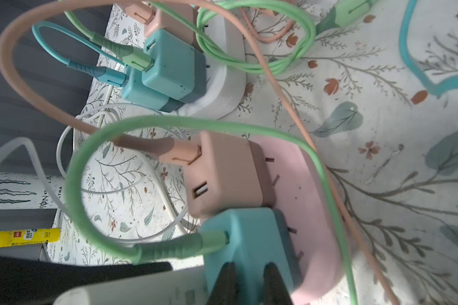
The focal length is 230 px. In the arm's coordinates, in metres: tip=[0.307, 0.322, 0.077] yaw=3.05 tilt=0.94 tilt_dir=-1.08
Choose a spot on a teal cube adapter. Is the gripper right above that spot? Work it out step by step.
Teal cube adapter: at (254, 228)
Where the gripper would land: (249, 275)
Error right in the picture ≈ -0.001 m
Error up in the picture ≈ 0.017 m
Picture right, in the arm's axes = (cos(yaw), sin(yaw)) = (cos(3.05), sin(3.05)) = (-0.996, 0.091)
Picture up, in the arm's axes = (-sin(yaw), cos(yaw)) = (-0.091, -0.996)
Move = error right × picture right + error up × picture up = -0.001 × (-0.996, 0.091) + 0.017 × (-0.091, -0.996) = (-0.001, -0.017) m
New position = tip + move = (0.307, 0.322) + (-0.001, -0.017) = (0.306, 0.305) m
Length of the move = √((-0.001)² + (-0.017)²) = 0.017 m
Lined up (within 0.02 m)? 0.017 < 0.02, so yes
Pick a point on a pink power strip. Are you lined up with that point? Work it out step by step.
Pink power strip: at (301, 203)
Where the gripper would land: (249, 275)
Error right in the picture ≈ 0.006 m
Error up in the picture ≈ 0.028 m
Picture right, in the arm's axes = (cos(yaw), sin(yaw)) = (cos(3.05), sin(3.05)) = (-0.996, 0.091)
Picture up, in the arm's axes = (-sin(yaw), cos(yaw)) = (-0.091, -0.996)
Move = error right × picture right + error up × picture up = 0.006 × (-0.996, 0.091) + 0.028 × (-0.091, -0.996) = (-0.009, -0.027) m
New position = tip + move = (0.307, 0.322) + (-0.009, -0.027) = (0.298, 0.295) m
Length of the move = √((-0.009)² + (-0.027)²) = 0.028 m
Lined up (within 0.02 m)? 0.028 ≥ 0.02, so no
